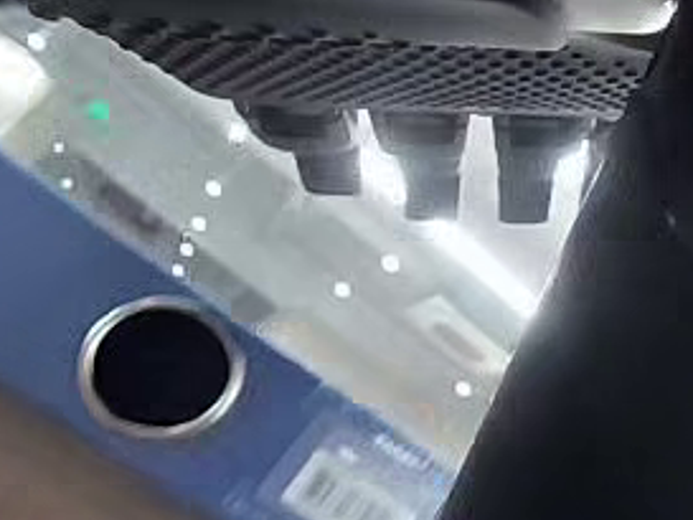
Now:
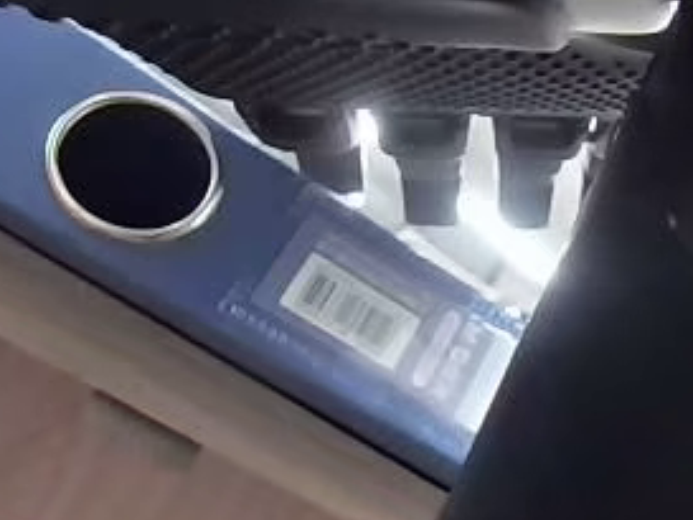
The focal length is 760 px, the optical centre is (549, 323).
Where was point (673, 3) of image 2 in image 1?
on the gripper
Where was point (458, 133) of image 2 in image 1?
on the gripper
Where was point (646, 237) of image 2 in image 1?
on the gripper
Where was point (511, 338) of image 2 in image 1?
out of view
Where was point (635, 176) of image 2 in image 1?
on the gripper
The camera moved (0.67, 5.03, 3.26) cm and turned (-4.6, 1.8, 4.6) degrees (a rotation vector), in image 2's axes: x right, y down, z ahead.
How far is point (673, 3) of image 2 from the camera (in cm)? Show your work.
Same point in image 1: it moves with the camera, so can't triangulate
Depth by eye ≈ 5.5 cm
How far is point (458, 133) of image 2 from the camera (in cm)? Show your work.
Same point in image 1: it moves with the camera, so can't triangulate
Depth by eye ≈ 11.7 cm
